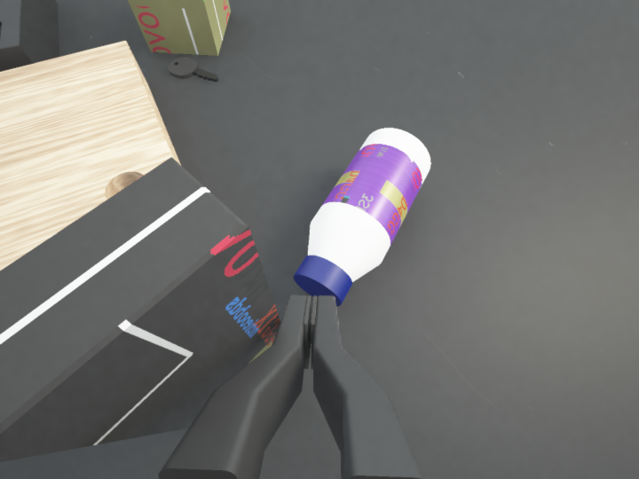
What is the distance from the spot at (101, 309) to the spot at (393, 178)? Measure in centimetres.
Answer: 16.2
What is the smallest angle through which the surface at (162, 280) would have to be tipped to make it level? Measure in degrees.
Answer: 0
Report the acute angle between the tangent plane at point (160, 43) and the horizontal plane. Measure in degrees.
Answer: 90
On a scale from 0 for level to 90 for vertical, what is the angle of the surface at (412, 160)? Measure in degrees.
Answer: 31
